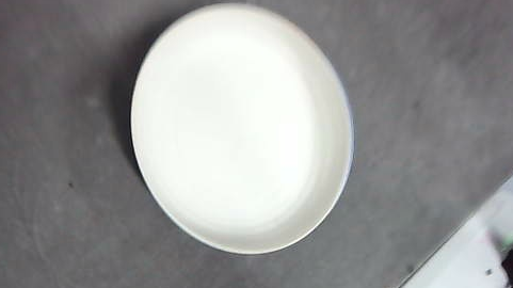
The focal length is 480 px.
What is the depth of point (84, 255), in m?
0.384
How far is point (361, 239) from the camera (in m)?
0.464
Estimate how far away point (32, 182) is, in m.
0.377
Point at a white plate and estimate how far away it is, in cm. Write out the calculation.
Pixel: (240, 127)
Edges: (154, 43), (327, 215)
Apparent size = √((327 - 154)² + (215 - 43)²) = 244 px
Physical size ≈ 20.4 cm
Distance from the camera = focal length × physical size / apparent size = 480 × 20.4 / 244 = 40.1 cm
